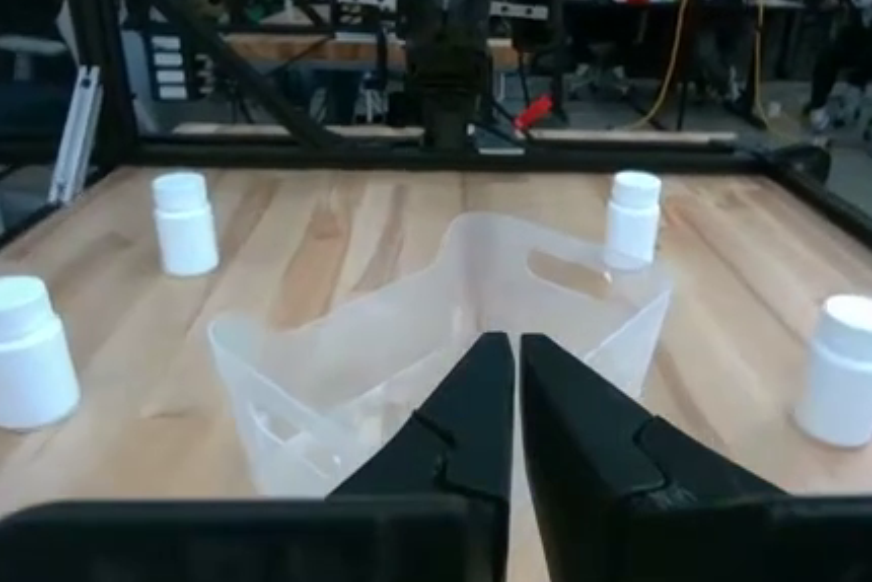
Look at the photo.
Should a hand pushing the white cap located at [9, 301] toward the gripper rest on its right side, camera's view? no
Suppose you stand behind the camera facing the same way. Which shoulder, right or left, is the white cap located at [9, 301] farther from? right
